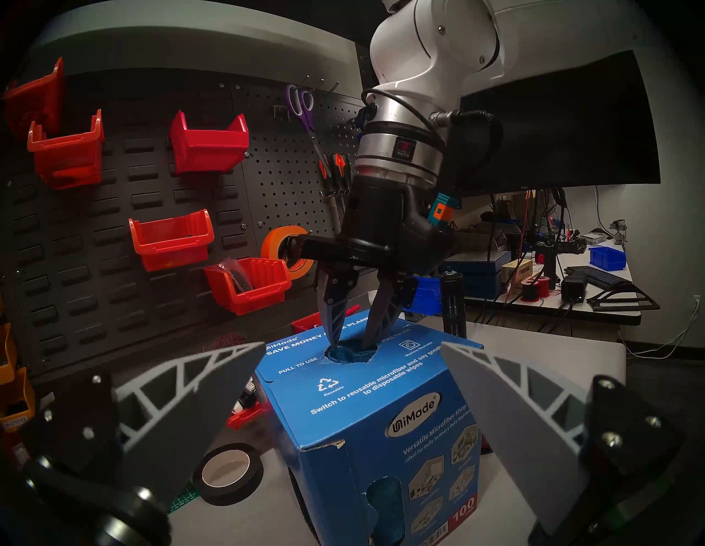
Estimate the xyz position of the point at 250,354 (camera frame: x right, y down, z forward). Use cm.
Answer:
(-3.7, 3.0, 9.5)

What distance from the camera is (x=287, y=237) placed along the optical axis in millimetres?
599

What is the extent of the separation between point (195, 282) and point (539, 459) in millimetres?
559

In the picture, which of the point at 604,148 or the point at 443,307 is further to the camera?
the point at 443,307

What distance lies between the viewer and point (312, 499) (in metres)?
0.15

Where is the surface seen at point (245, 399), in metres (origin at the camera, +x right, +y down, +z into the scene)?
(-0.161, 0.191, 0.389)

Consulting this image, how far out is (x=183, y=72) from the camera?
1.461 feet

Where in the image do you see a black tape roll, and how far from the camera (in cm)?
(227, 472), 37.2 cm

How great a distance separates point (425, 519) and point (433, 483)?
49 mm

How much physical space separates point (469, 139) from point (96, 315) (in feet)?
2.61

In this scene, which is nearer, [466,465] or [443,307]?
[466,465]

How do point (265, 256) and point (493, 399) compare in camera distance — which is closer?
point (493, 399)

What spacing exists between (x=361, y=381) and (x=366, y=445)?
0.05m

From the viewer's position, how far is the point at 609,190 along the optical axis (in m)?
1.50

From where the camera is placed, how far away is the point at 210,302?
1.686ft

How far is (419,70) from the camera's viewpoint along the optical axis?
189mm

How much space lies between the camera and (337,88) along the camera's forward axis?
0.84 meters

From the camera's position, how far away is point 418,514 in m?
0.21
